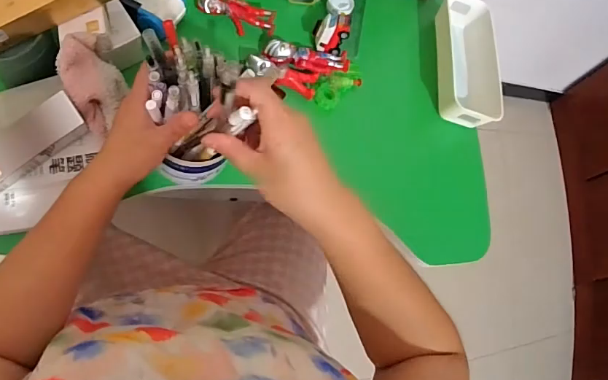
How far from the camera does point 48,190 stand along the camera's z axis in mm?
430

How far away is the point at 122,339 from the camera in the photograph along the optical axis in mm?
339

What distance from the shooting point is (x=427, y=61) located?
656 millimetres

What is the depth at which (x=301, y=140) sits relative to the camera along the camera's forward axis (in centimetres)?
36.1

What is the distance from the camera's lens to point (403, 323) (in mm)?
412

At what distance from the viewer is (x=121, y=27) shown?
0.46 meters

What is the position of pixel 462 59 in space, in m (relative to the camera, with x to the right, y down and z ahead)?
(0.271, -0.200, 0.688)

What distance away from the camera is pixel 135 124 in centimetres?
38.5

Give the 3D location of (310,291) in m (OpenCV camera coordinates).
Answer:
(0.015, 0.155, 0.681)

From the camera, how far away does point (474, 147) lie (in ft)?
2.11

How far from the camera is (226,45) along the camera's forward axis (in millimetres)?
561

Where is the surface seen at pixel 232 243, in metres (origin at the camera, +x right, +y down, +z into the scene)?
(-0.113, 0.086, 0.714)
